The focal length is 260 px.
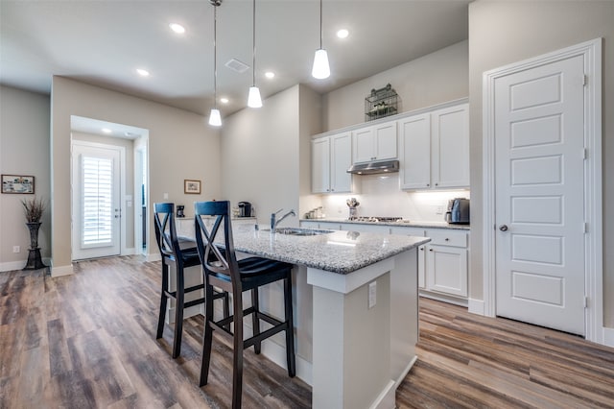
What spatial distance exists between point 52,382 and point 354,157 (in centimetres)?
387

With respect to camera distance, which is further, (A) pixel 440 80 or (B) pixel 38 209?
(B) pixel 38 209

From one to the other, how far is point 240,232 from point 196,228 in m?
0.70

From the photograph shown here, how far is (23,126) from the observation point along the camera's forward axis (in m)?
4.67

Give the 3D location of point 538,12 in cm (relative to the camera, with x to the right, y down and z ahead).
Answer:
(210, -175, 239)

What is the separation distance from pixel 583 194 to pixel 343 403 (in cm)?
257

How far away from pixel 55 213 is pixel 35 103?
7.53ft

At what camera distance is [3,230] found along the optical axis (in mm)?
4488

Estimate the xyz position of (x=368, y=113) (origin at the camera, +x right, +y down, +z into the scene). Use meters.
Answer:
(0.96, -1.41, 4.09)

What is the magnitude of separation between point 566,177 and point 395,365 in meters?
2.17

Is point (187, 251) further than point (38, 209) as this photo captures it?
No

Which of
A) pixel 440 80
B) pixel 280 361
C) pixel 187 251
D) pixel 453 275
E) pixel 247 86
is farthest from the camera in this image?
pixel 247 86

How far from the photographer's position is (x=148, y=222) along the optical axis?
206 inches

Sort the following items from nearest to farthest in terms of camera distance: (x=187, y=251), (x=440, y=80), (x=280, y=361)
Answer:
(x=280, y=361) → (x=187, y=251) → (x=440, y=80)

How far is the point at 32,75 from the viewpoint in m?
4.13

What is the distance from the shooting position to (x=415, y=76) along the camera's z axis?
3.81m

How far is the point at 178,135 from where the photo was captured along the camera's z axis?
557 centimetres

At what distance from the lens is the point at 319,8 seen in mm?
2770

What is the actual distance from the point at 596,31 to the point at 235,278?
338 cm

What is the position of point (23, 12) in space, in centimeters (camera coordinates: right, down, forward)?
(-301, -204, 279)

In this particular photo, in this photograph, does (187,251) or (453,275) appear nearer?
(187,251)

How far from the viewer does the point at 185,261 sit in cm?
208

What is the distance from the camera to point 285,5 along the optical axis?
9.03 ft
